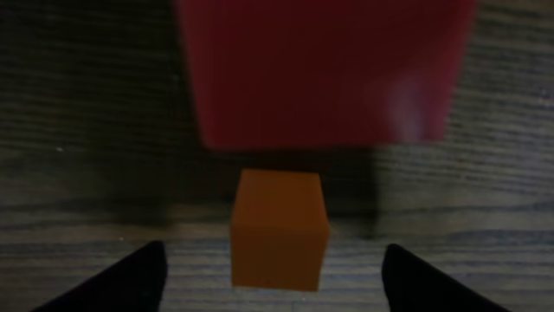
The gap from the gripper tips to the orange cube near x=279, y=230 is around 31 mm.
